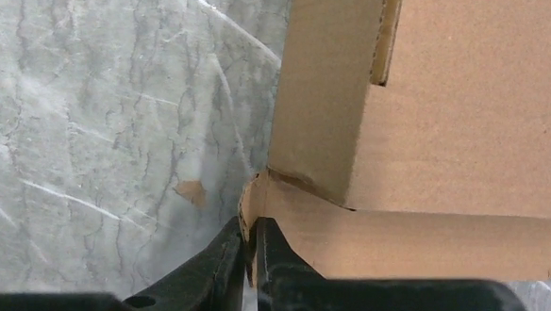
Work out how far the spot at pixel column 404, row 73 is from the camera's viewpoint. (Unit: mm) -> 100 mm
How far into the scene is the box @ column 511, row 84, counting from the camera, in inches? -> 4.5 in
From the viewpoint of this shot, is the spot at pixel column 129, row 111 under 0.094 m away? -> No
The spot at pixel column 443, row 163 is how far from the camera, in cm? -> 10.9 cm
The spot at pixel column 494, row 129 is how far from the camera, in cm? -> 11.4 cm
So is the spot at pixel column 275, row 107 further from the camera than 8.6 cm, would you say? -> Yes
